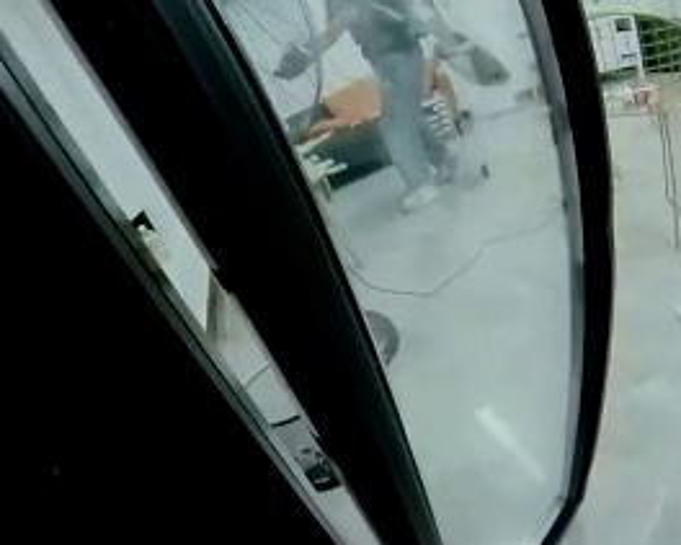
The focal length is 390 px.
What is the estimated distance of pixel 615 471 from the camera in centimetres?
68.5

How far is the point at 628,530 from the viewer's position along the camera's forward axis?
56.5 cm

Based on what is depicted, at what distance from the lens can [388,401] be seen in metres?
0.182

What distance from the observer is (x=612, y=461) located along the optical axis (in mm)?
709

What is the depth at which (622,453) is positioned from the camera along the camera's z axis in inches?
28.11

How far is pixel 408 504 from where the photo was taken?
20.2 centimetres
